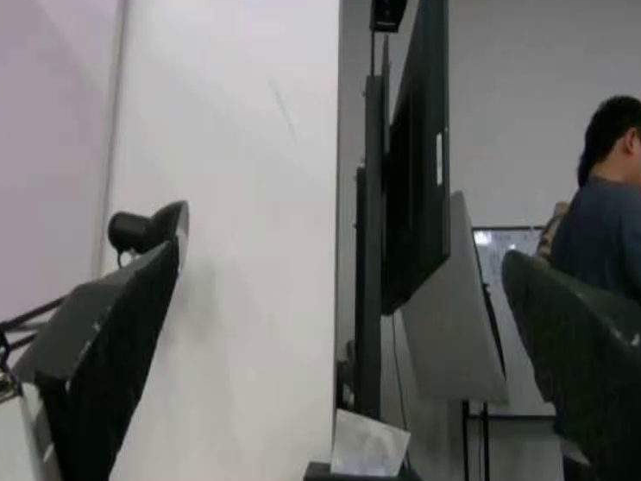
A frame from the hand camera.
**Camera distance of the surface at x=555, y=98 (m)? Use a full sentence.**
From the lens, the surface at x=555, y=98 is about 3.153 metres away.

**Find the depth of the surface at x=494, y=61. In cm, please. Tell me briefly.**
The surface at x=494, y=61 is at a depth of 327.8 centimetres.

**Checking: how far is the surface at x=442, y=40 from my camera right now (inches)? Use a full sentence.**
In this image, the depth of the surface at x=442, y=40 is roughly 33.7 inches.

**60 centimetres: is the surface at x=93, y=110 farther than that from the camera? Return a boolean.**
true

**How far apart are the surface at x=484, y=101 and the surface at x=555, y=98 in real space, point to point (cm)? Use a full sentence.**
The direct distance between the surface at x=484, y=101 and the surface at x=555, y=98 works out to 49.0 centimetres.

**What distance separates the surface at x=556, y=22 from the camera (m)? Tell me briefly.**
The depth of the surface at x=556, y=22 is 3.271 metres.

